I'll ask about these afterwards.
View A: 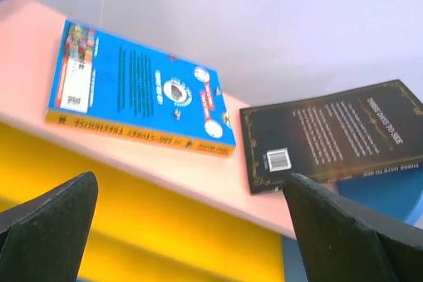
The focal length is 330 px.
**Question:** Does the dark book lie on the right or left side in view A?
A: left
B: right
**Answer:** B

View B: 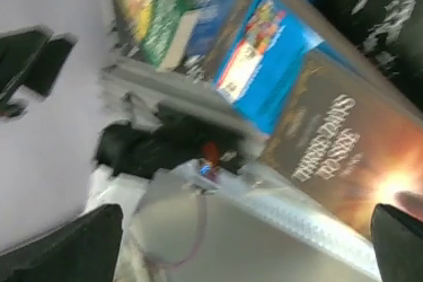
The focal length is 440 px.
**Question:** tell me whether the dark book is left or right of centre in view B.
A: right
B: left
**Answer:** A

